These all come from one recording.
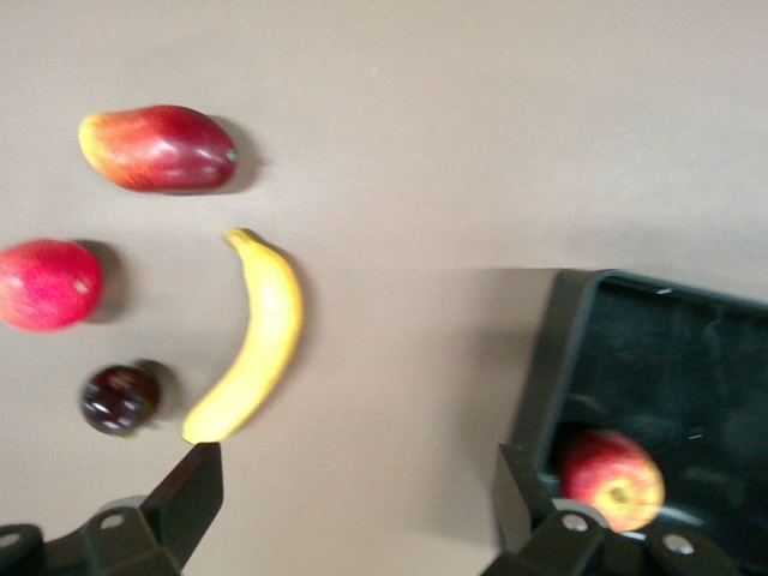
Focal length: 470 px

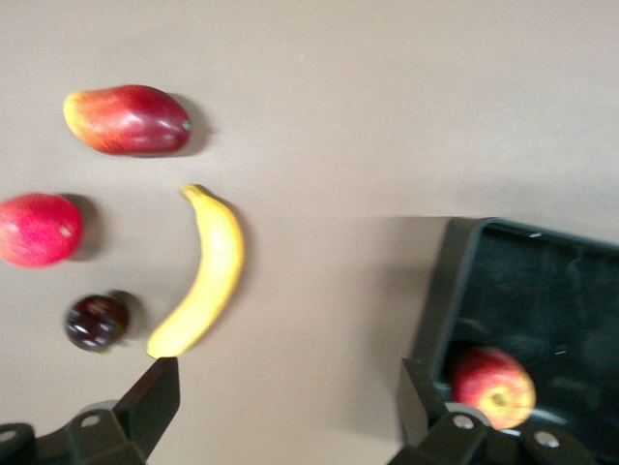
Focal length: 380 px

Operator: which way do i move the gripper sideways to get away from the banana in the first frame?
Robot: Right.
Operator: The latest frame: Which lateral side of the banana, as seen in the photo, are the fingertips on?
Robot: Right.
